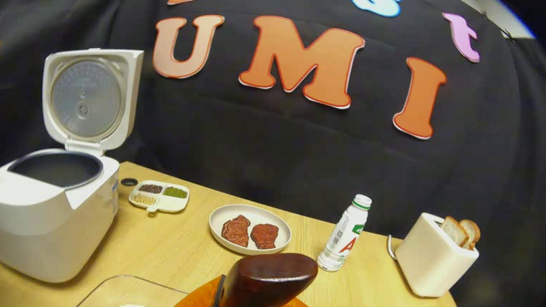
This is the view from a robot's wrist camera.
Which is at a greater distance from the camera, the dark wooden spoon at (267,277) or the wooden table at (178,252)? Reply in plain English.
That's the wooden table.
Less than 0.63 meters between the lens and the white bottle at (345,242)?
yes
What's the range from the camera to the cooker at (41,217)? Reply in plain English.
The cooker at (41,217) sits about 0.144 meters away.
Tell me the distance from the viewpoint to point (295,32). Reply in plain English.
0.658 meters, roughly.
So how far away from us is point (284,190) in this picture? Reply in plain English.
I'd estimate 0.791 meters.
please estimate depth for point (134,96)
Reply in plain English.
Approximately 0.359 meters.
